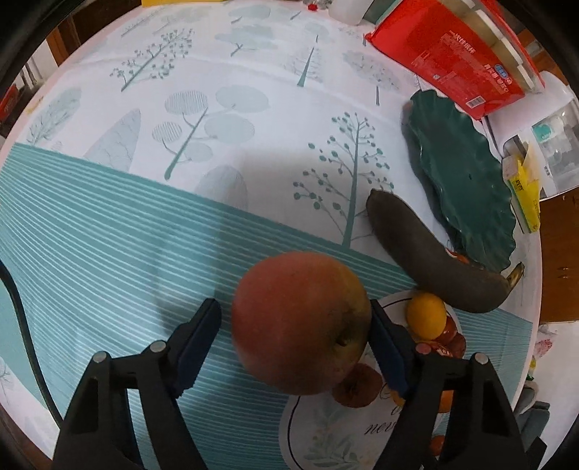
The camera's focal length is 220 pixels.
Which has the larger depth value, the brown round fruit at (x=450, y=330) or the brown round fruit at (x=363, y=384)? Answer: brown round fruit at (x=450, y=330)
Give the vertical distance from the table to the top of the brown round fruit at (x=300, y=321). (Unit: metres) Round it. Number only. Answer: 0.06
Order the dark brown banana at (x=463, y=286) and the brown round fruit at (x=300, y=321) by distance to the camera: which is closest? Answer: brown round fruit
